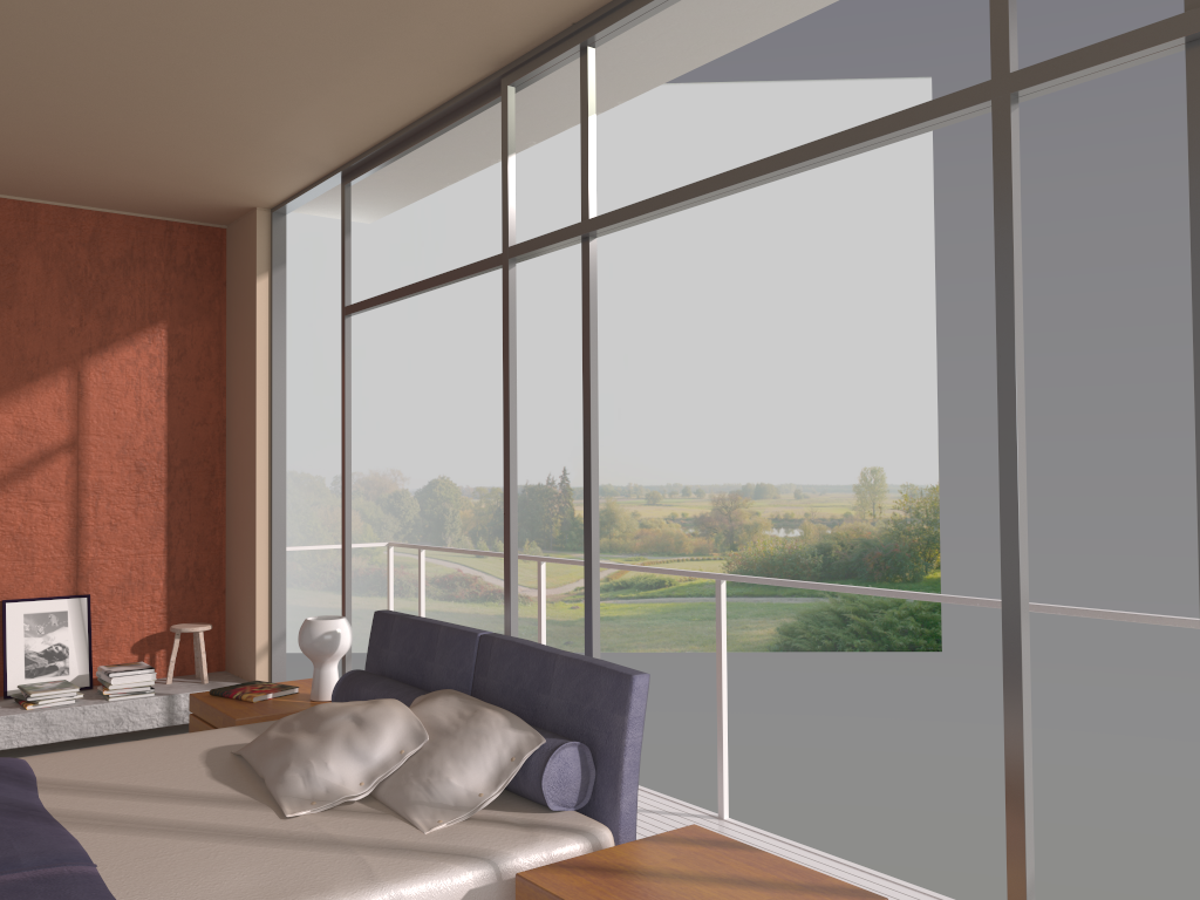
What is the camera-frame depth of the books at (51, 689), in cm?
577.3
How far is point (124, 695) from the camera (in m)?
5.981
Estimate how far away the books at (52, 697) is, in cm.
576.9
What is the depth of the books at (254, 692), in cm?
449.4
